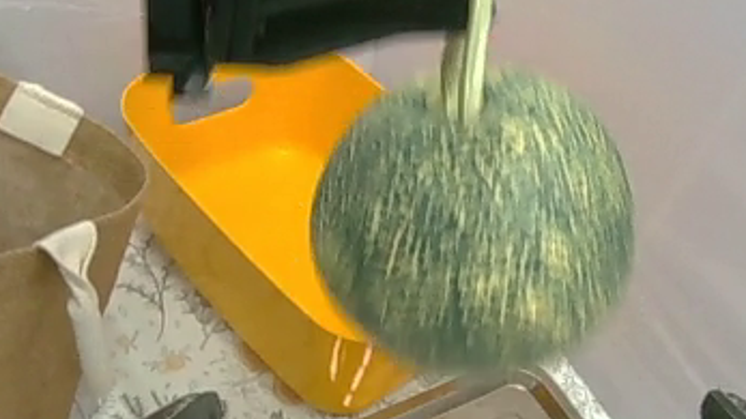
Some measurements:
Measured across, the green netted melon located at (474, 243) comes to 111 mm.
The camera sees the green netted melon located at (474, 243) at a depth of 261 mm.
